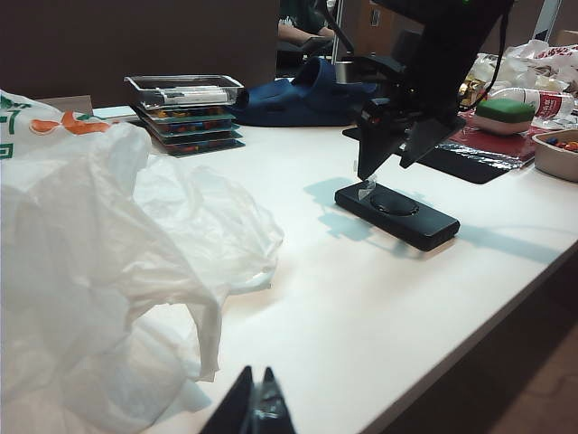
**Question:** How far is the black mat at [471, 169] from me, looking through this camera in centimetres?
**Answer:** 66.4 cm.

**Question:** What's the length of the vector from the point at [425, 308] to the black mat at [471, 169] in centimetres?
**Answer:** 38.3 cm.

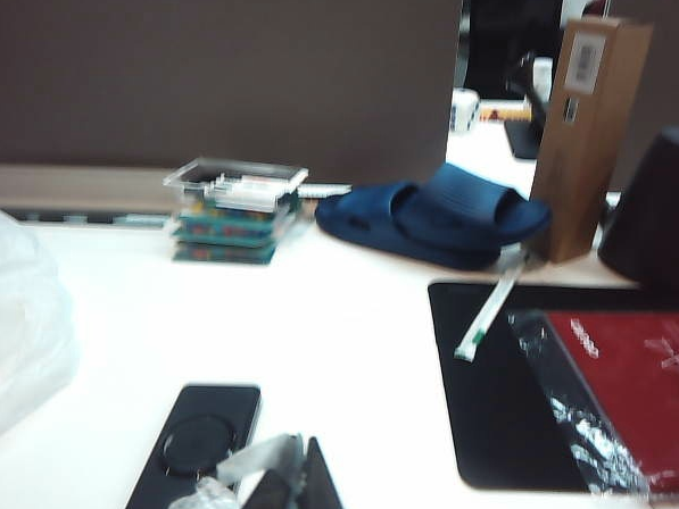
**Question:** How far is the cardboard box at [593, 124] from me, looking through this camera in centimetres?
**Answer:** 57.8 cm.

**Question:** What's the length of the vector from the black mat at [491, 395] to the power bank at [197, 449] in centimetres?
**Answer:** 25.1 cm.

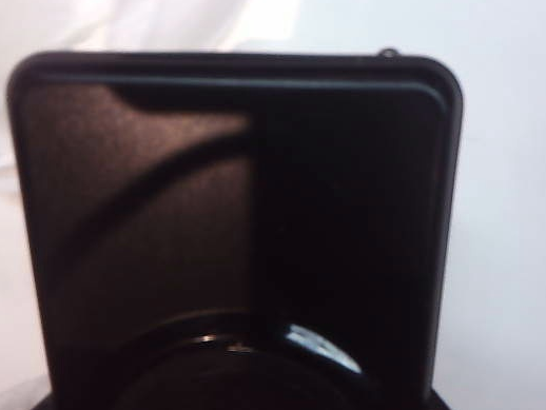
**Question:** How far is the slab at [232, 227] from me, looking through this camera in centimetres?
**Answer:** 7.3 cm.

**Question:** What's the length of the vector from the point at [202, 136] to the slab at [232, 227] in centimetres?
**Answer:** 1.4 cm.

